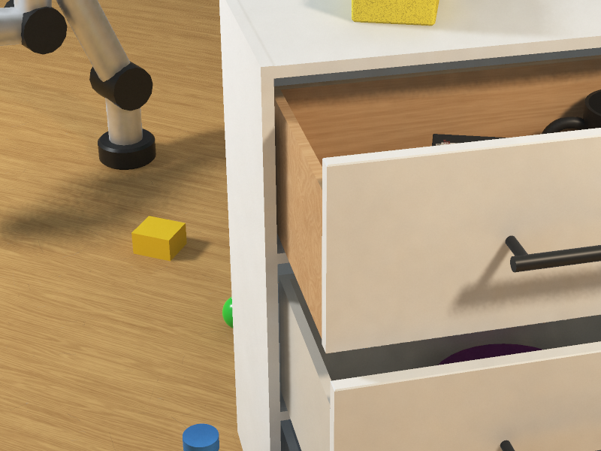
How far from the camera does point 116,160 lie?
5.917 feet

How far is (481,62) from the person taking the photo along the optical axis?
3.681 ft

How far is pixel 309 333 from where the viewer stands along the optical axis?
3.036 ft

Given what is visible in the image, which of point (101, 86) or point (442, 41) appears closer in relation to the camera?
point (442, 41)

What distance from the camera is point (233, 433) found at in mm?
1273

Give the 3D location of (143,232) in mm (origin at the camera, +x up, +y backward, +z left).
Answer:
(-10, -1583, 211)

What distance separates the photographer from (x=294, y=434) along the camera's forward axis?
114.2 cm

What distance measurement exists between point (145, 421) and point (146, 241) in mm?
349

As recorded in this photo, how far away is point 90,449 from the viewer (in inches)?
49.31

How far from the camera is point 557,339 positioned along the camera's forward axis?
1094 millimetres

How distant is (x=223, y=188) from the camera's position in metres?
1.761

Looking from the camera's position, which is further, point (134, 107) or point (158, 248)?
point (134, 107)

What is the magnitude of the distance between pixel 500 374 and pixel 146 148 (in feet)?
3.485

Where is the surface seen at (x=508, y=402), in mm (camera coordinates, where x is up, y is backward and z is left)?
(-129, -859, -152)

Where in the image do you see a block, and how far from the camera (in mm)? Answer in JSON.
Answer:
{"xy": [159, 238], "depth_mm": 1570}

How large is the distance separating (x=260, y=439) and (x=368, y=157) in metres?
0.427

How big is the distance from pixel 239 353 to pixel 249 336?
0.090 metres

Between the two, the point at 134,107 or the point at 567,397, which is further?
the point at 134,107
